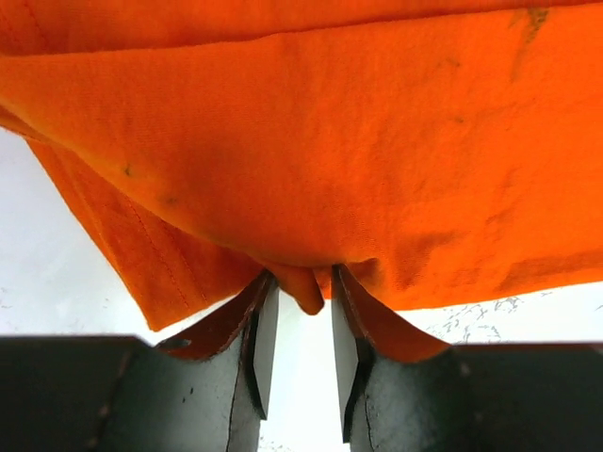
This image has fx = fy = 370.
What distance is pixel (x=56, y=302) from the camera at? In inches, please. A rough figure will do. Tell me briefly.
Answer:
Estimated at 6in.
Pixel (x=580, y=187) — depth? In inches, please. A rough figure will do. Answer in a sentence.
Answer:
It's roughly 6in from the lens.
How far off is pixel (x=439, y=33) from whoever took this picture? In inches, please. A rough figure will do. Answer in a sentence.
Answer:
I'd say 5in.
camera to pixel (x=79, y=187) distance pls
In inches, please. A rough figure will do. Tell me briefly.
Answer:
About 5in.
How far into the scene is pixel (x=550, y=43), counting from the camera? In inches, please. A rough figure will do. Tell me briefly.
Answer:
5in from the camera.
